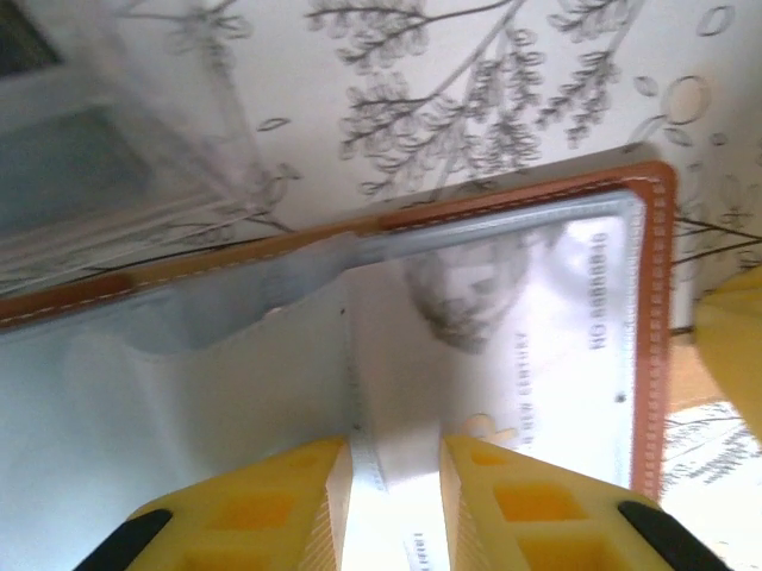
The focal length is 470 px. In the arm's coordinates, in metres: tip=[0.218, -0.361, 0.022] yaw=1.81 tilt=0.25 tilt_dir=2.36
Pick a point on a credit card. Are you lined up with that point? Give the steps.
Credit card: at (399, 477)
Spot straight below the gripper: (391, 448)
Offset right in the image ≈ 0.001 m
Offset up in the image ≈ -0.008 m
Image right, in the arm's axes = (cos(yaw), sin(yaw)) = (cos(1.81), sin(1.81)) = (-0.237, 0.972)
Image up, in the arm's axes = (-sin(yaw), cos(yaw)) = (-0.972, -0.237)
Move = offset right · image right + offset up · image up = 0.001 · (-0.237, 0.972) + (-0.008) · (-0.972, -0.237) = (0.008, 0.003) m
Target = tip + move = (0.218, -0.361) + (0.008, 0.003) = (0.226, -0.358) m
Length of the move = √(0.008² + 0.003²) = 0.009 m
Lined up (within 0.02 m)? 0.009 < 0.02, so yes
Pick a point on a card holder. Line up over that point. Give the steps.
Card holder: at (649, 287)
Spot straight below the gripper: (391, 448)
Offset right in the image ≈ 0.055 m
Offset up in the image ≈ 0.031 m
Image right, in the arm's axes = (cos(yaw), sin(yaw)) = (cos(1.81), sin(1.81)) = (-0.237, 0.972)
Image up, in the arm's axes = (-sin(yaw), cos(yaw)) = (-0.972, -0.237)
Move = offset right · image right + offset up · image up = 0.055 · (-0.237, 0.972) + 0.031 · (-0.972, -0.237) = (-0.043, 0.046) m
Target = tip + move = (0.218, -0.361) + (-0.043, 0.046) = (0.175, -0.315) m
Length of the move = √((-0.043)² + 0.046²) = 0.063 m
Already lined up (within 0.02 m)? 0.063 ≥ 0.02, so no
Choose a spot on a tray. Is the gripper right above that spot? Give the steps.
Tray: at (120, 179)
Spot straight below the gripper: (391, 448)
Offset right in the image ≈ -0.044 m
Offset up in the image ≈ 0.056 m
Image right, in the arm's axes = (cos(yaw), sin(yaw)) = (cos(1.81), sin(1.81)) = (-0.237, 0.972)
Image up, in the arm's axes = (-sin(yaw), cos(yaw)) = (-0.972, -0.237)
Move = offset right · image right + offset up · image up = -0.044 · (-0.237, 0.972) + 0.056 · (-0.972, -0.237) = (-0.044, -0.056) m
Target = tip + move = (0.218, -0.361) + (-0.044, -0.056) = (0.174, -0.417) m
Length of the move = √((-0.044)² + (-0.056)²) = 0.071 m
Lined up (within 0.02 m)? 0.071 ≥ 0.02, so no
